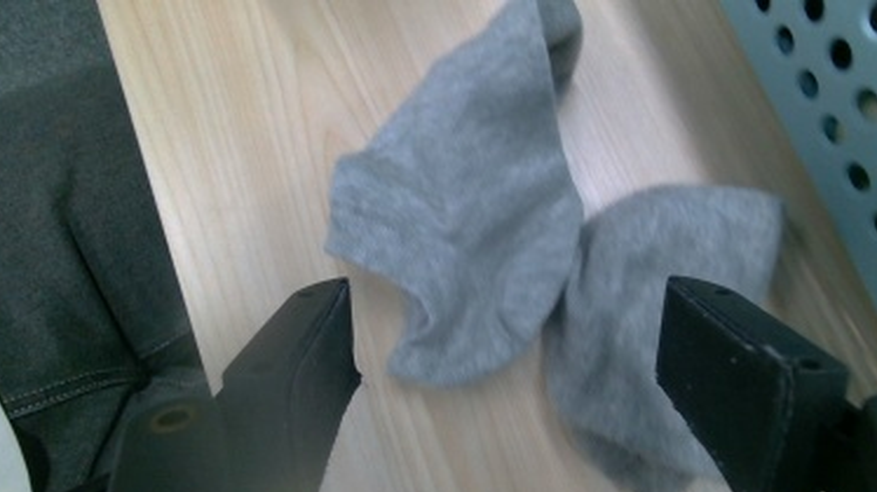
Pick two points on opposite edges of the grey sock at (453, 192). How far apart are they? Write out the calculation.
Physical span ~ 9.7 cm
Endpoints: (452, 53), (456, 383)
Span in pixels = sqrt((456 - 452)**2 + (383 - 53)**2) = 330 px
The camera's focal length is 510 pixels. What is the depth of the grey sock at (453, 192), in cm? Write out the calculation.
Distance from the camera = focal length * physical span / span in pixels = 510 * 9.7 / 330 = 15.0 cm
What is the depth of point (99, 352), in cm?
29.6
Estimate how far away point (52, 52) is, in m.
1.014
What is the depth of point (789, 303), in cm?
16.0
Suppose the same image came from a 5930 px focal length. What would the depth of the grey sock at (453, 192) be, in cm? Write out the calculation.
Distance from the camera = focal length * physical span / span in pixels = 5930 * 9.7 / 330 = 174.3 cm
